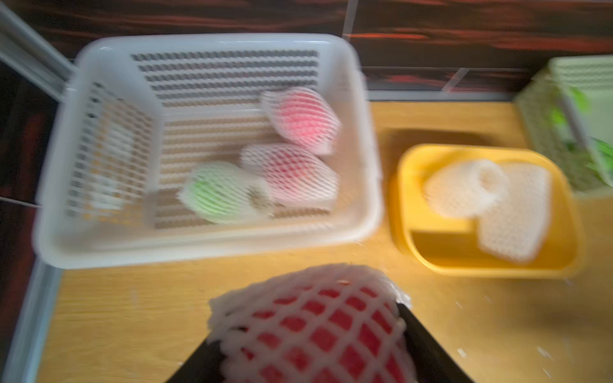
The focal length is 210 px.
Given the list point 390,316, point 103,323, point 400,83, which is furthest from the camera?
point 400,83

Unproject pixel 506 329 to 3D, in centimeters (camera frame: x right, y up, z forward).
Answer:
(28.0, -18.5, 31.1)

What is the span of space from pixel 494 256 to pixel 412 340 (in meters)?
0.33

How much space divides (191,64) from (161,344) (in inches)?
13.76

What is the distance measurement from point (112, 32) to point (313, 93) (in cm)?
28.5

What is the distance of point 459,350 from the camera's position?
300mm

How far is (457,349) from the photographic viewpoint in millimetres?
300

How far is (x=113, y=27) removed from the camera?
28.6 centimetres

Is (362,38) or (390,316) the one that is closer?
(390,316)

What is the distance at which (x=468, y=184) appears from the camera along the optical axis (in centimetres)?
27.5

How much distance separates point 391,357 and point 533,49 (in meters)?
0.48

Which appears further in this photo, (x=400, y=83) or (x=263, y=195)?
(x=400, y=83)

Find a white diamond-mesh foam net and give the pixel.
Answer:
[298, 291]

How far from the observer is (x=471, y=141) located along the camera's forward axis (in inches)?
15.43

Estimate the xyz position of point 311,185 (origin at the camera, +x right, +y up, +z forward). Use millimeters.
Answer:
(-3, 10, 270)

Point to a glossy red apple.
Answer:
[331, 338]

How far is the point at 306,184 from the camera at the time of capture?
0.882ft

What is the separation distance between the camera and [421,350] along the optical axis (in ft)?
0.22

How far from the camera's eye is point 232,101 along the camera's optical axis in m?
0.35
